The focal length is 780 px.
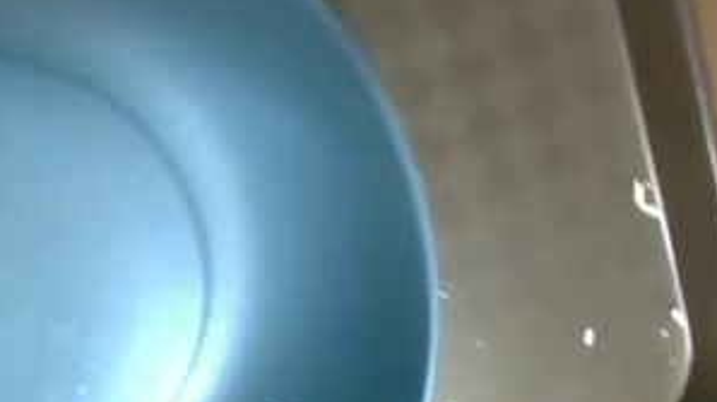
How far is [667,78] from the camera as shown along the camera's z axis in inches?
8.78

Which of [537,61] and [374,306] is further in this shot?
[537,61]

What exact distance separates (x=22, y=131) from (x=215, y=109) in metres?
0.044

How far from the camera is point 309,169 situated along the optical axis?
182 millimetres

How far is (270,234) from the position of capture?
0.626 feet

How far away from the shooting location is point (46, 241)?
7.24 inches

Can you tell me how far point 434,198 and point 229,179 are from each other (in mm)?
57

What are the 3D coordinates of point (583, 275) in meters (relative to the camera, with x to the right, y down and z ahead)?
(0.066, 0.022, 0.232)

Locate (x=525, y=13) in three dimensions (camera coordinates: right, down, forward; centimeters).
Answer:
(4.5, -5.1, 21.0)

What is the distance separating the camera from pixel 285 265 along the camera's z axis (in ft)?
0.628

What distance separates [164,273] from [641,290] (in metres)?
0.142

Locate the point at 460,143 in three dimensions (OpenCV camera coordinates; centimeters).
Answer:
(2.7, -1.6, 21.2)

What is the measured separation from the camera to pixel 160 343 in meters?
0.195

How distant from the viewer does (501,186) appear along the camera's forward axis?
0.218 meters

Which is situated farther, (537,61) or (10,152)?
(537,61)

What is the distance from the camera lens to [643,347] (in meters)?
0.244

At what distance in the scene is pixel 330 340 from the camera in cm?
18.7

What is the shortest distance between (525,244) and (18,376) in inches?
5.42

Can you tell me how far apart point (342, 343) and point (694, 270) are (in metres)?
0.119

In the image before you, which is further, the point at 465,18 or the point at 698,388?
the point at 698,388

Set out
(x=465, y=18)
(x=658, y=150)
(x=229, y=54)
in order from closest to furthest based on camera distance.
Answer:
1. (x=229, y=54)
2. (x=465, y=18)
3. (x=658, y=150)

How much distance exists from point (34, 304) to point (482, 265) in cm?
11.8

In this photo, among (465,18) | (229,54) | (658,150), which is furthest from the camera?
(658,150)
